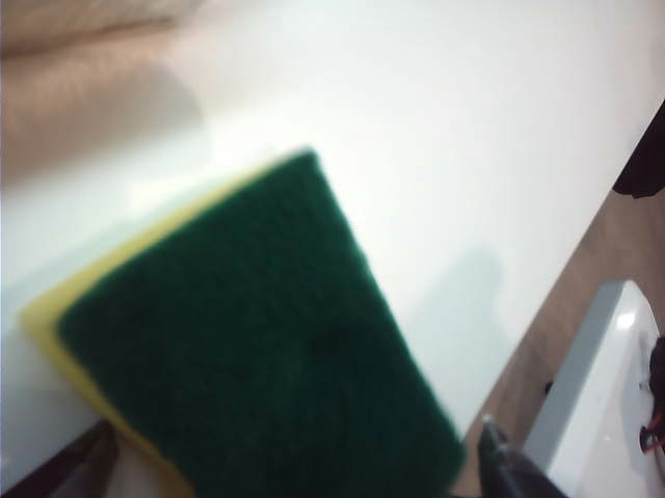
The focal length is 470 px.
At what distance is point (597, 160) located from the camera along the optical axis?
13.31 inches

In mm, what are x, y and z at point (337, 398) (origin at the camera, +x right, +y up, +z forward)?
(-1, -44, 140)

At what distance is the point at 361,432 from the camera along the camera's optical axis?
14.4 cm

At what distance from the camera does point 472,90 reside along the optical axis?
0.227m

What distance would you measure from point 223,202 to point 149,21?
1.85 inches

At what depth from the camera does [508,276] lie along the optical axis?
0.774 feet

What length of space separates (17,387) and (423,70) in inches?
7.06

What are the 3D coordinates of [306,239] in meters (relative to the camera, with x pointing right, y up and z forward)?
(-0.011, 0.003, 0.143)

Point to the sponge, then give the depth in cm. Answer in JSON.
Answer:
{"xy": [250, 342], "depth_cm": 12.4}

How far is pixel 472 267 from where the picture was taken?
0.214m

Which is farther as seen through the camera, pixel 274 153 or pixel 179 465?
pixel 274 153

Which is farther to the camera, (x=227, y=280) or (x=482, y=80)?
(x=482, y=80)

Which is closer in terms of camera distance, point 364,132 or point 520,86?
point 364,132

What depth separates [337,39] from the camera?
16.7 cm

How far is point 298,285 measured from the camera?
0.138 m

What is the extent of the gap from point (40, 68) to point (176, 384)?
2.99 inches

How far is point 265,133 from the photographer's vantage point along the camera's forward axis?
14.2cm
